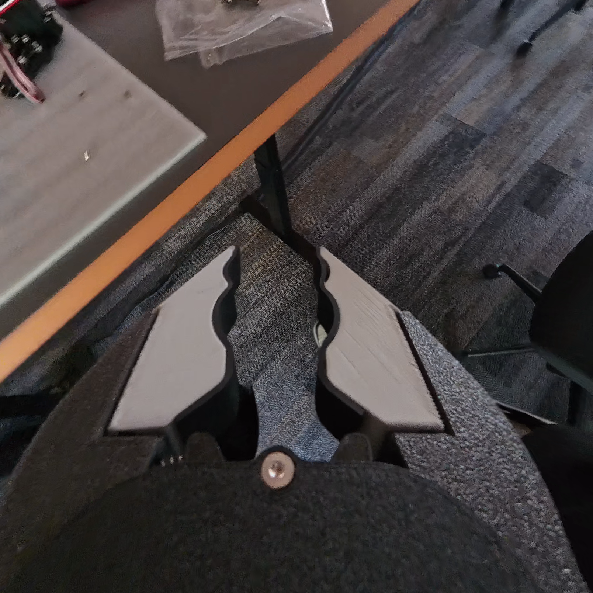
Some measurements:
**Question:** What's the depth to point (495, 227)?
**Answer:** 1.35 m

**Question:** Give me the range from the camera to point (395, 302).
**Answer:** 1.29 m

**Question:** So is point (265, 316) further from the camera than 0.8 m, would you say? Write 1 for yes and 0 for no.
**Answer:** 1

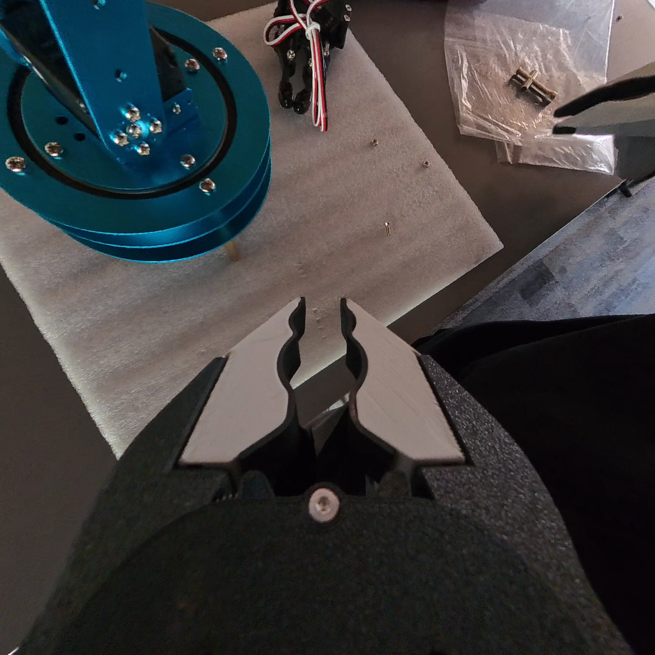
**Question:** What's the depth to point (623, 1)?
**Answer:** 0.32 m

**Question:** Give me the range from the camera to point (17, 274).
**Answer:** 0.17 m

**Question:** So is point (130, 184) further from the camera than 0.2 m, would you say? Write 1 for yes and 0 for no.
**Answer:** 0

